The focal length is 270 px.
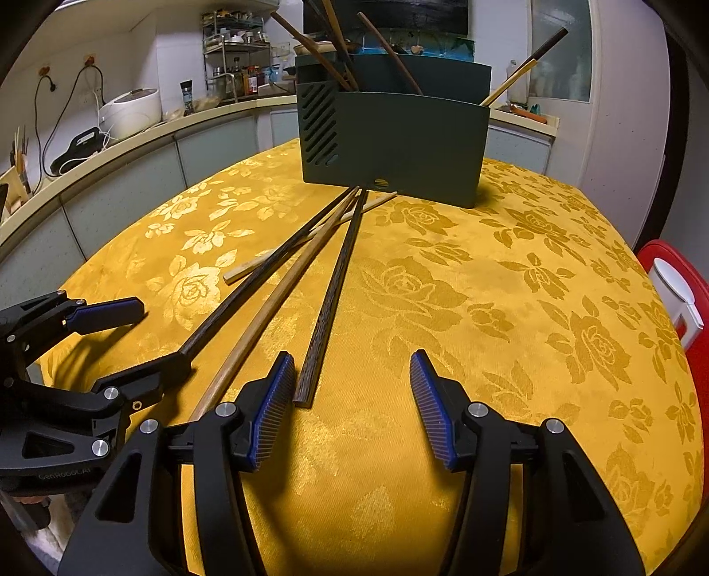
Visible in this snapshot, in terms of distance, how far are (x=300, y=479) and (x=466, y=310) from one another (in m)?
0.13

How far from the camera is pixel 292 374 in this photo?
4.64 inches

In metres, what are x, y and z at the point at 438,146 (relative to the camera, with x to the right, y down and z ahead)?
(0.084, -0.142, 0.238)

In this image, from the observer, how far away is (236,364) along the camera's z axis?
0.12 metres

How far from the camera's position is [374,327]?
148mm

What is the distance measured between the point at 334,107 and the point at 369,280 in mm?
204

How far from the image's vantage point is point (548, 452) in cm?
5.3

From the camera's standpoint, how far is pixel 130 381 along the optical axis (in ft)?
0.28

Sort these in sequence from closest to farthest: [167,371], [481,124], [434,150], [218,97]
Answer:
[167,371] < [481,124] < [434,150] < [218,97]

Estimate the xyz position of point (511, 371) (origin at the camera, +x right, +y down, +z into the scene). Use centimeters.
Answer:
(8.3, 4.4, 12.2)

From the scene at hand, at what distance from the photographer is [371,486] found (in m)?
0.09

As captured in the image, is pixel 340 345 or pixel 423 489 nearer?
pixel 423 489

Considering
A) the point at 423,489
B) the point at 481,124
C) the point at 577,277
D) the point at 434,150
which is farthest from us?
the point at 434,150

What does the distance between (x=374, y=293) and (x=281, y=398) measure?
0.09 m

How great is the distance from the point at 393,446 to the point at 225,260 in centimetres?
17.6

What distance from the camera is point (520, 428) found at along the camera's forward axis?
7.0cm

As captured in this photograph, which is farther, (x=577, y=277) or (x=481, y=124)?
(x=481, y=124)

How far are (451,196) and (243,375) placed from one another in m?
0.26

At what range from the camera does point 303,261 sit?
184 mm

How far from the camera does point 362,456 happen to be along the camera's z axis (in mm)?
95

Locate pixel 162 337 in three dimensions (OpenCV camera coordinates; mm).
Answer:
(-119, 31, 138)

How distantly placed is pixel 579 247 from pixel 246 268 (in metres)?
0.33

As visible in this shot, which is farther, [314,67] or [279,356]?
[314,67]
